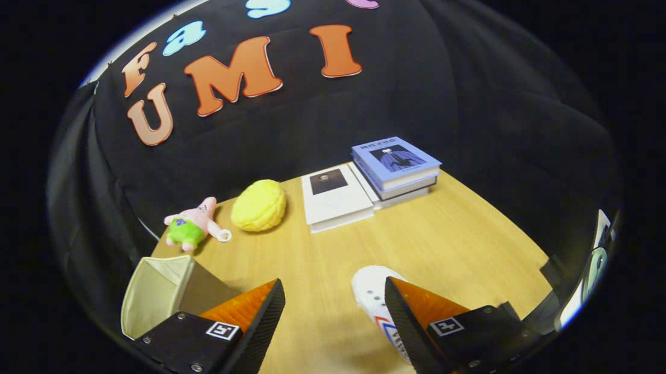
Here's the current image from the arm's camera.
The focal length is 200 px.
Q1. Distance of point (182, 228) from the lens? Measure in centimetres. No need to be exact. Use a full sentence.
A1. From the viewpoint of this photo, point (182, 228) is 44cm away.

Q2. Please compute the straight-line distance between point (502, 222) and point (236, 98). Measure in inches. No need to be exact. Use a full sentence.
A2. Point (502, 222) and point (236, 98) are 36in apart.

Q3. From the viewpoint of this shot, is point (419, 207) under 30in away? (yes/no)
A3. yes

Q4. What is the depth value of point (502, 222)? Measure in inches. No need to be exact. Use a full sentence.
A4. Looking through the camera, point (502, 222) is about 12in away.

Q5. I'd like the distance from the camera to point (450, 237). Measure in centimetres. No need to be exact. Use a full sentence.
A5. Point (450, 237) has a depth from the camera of 32cm.

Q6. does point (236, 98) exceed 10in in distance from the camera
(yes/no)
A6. yes

